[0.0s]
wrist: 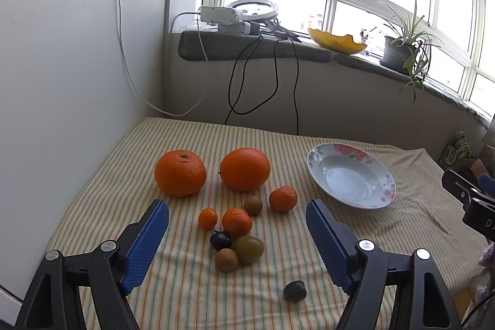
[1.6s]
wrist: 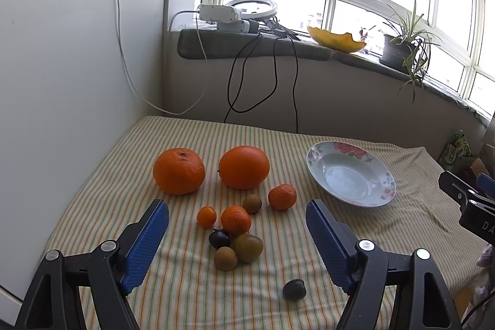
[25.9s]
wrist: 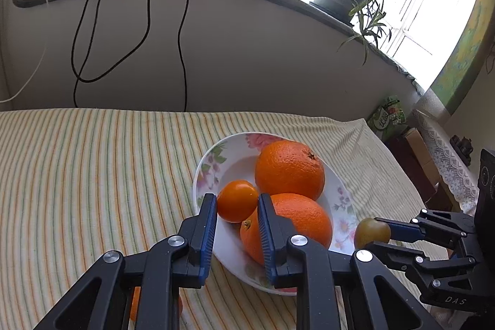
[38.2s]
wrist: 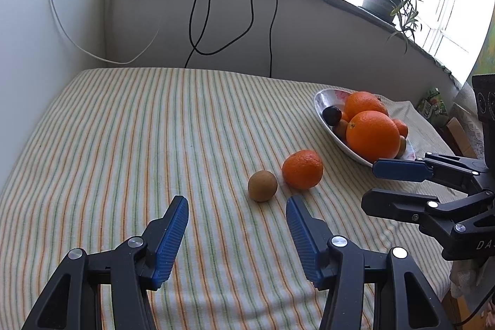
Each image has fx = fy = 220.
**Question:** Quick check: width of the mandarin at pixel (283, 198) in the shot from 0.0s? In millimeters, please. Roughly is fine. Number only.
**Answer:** 40

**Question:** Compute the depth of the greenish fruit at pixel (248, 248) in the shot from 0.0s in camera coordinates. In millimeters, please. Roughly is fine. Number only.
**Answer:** 210

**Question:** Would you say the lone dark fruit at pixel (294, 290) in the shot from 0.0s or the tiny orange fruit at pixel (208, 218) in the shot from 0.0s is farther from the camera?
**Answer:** tiny orange fruit

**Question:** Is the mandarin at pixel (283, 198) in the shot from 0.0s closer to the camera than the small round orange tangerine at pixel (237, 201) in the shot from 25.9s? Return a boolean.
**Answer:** False

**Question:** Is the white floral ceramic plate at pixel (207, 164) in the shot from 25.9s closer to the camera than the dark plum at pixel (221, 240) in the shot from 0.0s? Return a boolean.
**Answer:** True

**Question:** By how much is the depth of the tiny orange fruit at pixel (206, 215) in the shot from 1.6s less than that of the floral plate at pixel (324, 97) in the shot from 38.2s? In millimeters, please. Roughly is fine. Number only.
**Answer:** 51

